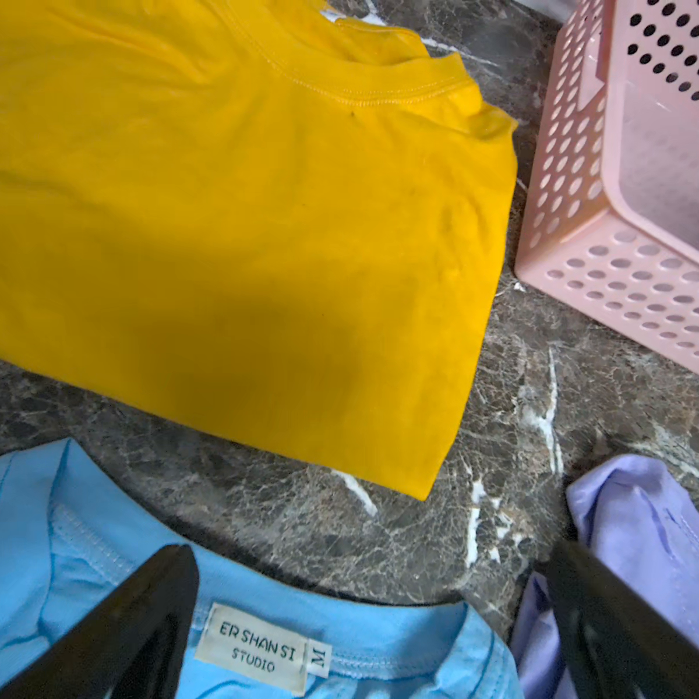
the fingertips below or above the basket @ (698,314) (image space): below
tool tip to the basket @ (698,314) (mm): 227
